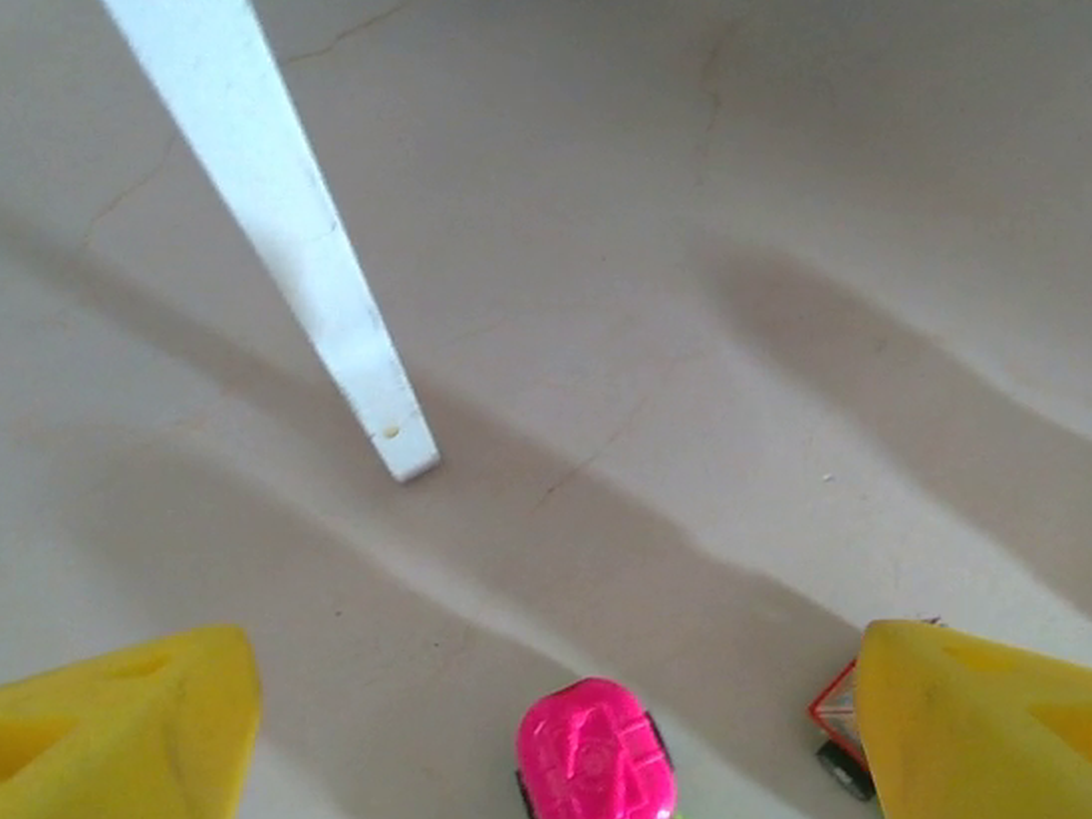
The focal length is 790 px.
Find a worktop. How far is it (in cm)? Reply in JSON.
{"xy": [702, 194], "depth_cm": 23.0}
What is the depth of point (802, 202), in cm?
22.9
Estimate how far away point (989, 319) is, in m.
0.21
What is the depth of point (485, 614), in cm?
18.1
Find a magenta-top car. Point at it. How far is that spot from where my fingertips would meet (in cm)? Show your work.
Where the fingertips would meet: pixel (556, 663), depth ≈ 9.4 cm
Magenta-top car: pixel (592, 792), depth ≈ 13.6 cm
Forward = object depth - fingertip depth = 13.6 - 9.4 = 4.2 cm
Right of the fingertips ≈ 0.7 cm
Down from the fingertips ≈ 3.9 cm
Distance = sqrt(forward^2 + right^2 + down^2) = sqrt(4.2^2 + 0.7^2 + 3.9^2) = 5.8 cm
